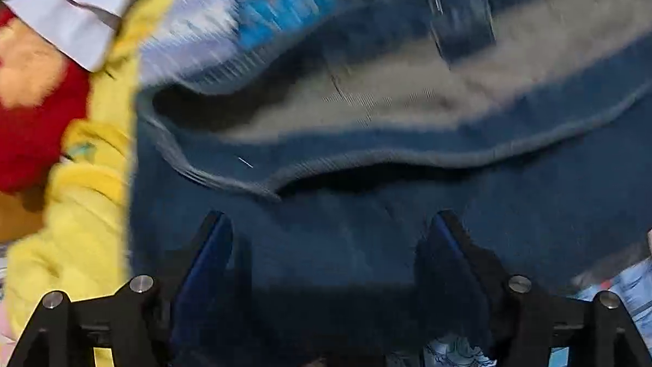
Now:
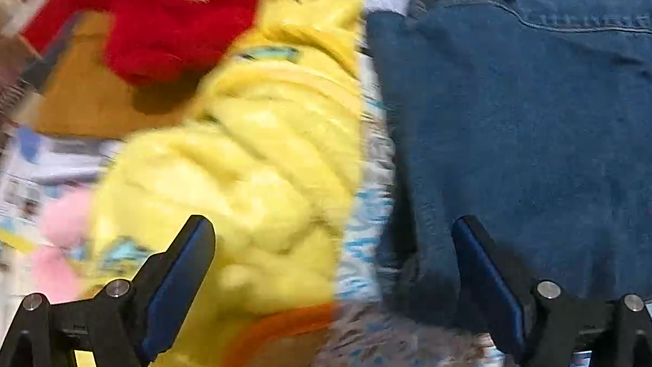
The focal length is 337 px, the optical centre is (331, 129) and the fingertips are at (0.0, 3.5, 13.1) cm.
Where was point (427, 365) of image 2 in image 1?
out of view
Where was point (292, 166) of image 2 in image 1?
[84, 261]
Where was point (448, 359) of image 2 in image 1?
out of view
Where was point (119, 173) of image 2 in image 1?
[8, 281]
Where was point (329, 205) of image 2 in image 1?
[111, 289]
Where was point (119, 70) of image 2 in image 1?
out of view
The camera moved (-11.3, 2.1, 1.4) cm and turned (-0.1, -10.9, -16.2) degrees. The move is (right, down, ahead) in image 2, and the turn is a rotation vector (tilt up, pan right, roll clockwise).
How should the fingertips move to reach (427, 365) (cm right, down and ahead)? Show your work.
Match in image 1: out of view, so can't triangulate
Estimated depth ~ 13.6 cm
Right of the camera ~ 5.0 cm
Down from the camera ~ 12.1 cm
From the fingertips = (right, down, depth) - fingertips = (5.0, 12.1, 13.6) - (0.0, 3.5, 13.1) = (5.0, 8.6, 0.5) cm
Is that point where the fingertips would close? no
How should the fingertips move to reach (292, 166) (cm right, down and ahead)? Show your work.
Match in image 1: (84, 261)
Lens distortion: too large to triangulate
Estimated depth ~ 16.2 cm
Right of the camera = (x - centre x) * depth / focal length = (292 - 331) * 16.2 / 337 = -1.9 cm
Down from the camera = (y - centre y) * depth / focal length = (166 - 129) * 16.2 / 337 = 1.8 cm
From the fingertips = (right, down, depth) - fingertips = (-1.9, 1.8, 16.2) - (0.0, 3.5, 13.1) = (-1.9, -1.7, 3.1) cm
Is that point where the fingertips would close? no
